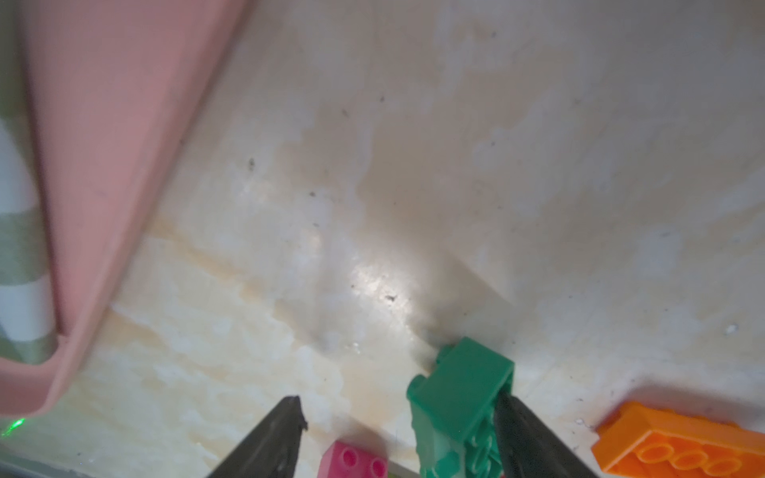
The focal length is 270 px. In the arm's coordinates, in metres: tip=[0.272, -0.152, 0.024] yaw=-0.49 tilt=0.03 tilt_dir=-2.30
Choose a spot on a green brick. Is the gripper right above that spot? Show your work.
Green brick: pixel (452, 399)
Spot straight below the gripper: (392, 367)
Error right in the picture ≈ 0.020 m
Error up in the picture ≈ 0.009 m, after correcting for the viewing angle (in raw pixels, the point is below the landing spot)
Picture right, in the arm's axes = (cos(yaw), sin(yaw)) = (cos(-0.49), sin(-0.49)) = (0.882, -0.471)
Picture up, in the arm's axes = (-sin(yaw), cos(yaw)) = (0.471, 0.882)
Move = error right × picture right + error up × picture up = 0.020 × (0.882, -0.471) + 0.009 × (0.471, 0.882) = (0.022, -0.001) m
Goal = tip + move = (0.272, -0.152) + (0.022, -0.001) = (0.294, -0.153) m
Distance to move = √(0.022² + (-0.001)²) = 0.022 m
Lined up (within 0.02 m)? 0.022 ≥ 0.02, so no
